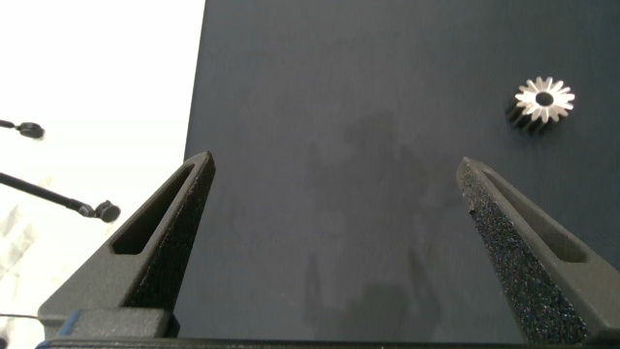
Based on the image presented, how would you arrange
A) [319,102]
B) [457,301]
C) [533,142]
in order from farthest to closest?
[319,102]
[533,142]
[457,301]

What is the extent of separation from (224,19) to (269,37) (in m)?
0.09

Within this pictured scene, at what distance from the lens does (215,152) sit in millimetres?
413

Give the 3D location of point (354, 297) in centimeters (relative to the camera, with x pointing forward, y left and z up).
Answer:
(32.7, -4.6, -12.8)

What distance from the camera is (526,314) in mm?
85

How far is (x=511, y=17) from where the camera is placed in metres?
0.37

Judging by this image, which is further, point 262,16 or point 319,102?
point 262,16

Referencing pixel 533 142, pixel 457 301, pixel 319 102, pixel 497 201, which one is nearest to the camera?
pixel 497 201

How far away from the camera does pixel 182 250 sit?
9.1cm

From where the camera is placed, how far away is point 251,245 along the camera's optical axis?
14.44 inches

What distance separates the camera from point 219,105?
0.43 meters

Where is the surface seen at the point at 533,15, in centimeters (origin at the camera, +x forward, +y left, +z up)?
(36.9, -26.5, 18.9)

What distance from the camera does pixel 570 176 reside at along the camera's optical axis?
31.2cm

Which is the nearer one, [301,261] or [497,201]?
[497,201]

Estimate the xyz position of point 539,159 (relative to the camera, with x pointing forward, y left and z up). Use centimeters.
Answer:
(32.3, -23.8, 1.5)

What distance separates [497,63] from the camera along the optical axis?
1.189 ft

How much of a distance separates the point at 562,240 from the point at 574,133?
1.051 feet

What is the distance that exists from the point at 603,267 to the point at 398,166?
0.28m

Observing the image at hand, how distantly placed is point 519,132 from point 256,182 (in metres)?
0.30

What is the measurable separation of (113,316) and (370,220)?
30.4 centimetres

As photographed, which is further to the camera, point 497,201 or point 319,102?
point 319,102

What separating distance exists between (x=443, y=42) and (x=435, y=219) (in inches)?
8.67

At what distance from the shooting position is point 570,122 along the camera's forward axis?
0.33m
